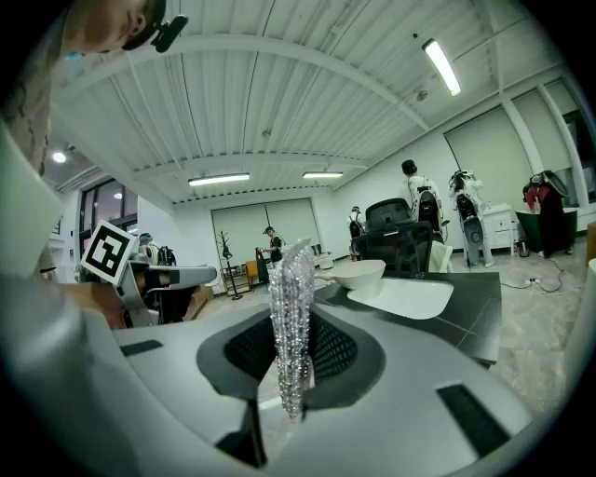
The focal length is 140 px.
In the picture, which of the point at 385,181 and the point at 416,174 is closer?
the point at 416,174

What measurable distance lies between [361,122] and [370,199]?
239.7cm

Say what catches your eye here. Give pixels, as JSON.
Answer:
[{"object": "silvery mesh scrubber", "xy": [292, 306]}]

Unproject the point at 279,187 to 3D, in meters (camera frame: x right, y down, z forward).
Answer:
(-0.588, -1.556, 4.434)

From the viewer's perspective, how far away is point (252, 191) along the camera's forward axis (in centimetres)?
419.9

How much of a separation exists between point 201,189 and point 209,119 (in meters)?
2.235

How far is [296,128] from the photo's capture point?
2.007 meters

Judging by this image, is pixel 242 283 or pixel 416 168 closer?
pixel 416 168

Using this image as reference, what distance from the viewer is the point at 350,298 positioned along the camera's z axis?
59.2 cm

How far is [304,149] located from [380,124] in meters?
1.609

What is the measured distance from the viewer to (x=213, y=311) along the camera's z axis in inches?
100.63

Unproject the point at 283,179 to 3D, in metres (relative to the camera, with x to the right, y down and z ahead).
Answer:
(-0.414, -1.624, 3.899)

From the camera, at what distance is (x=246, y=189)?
3935 mm

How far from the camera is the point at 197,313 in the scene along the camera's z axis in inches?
95.71

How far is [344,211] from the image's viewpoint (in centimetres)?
500.0

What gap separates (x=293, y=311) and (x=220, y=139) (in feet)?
8.629

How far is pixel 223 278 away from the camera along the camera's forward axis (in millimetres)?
3490

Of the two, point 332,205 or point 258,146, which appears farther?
point 332,205
